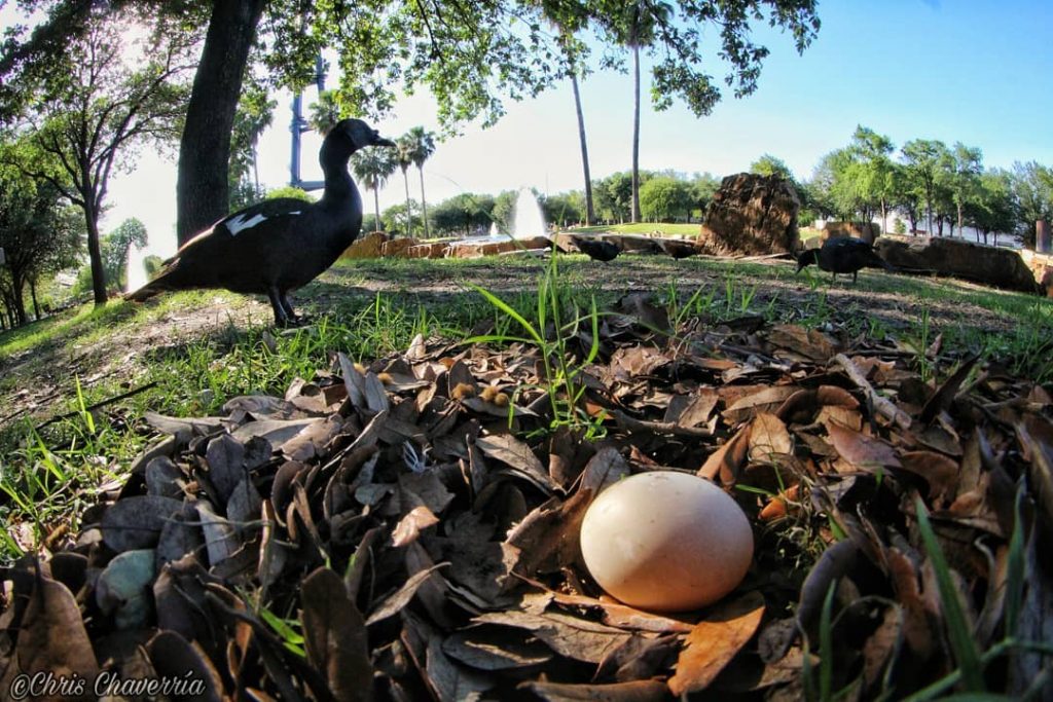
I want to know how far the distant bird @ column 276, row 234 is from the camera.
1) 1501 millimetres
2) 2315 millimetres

1

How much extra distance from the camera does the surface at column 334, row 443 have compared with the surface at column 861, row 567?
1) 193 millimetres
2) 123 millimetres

1

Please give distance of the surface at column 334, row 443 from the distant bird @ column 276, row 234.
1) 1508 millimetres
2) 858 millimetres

2

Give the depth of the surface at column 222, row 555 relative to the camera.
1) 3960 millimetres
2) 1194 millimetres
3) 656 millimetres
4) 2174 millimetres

3

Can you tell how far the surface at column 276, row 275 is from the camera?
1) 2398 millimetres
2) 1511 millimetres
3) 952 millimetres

2

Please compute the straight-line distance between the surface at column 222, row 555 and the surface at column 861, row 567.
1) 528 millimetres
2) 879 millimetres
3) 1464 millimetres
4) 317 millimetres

1

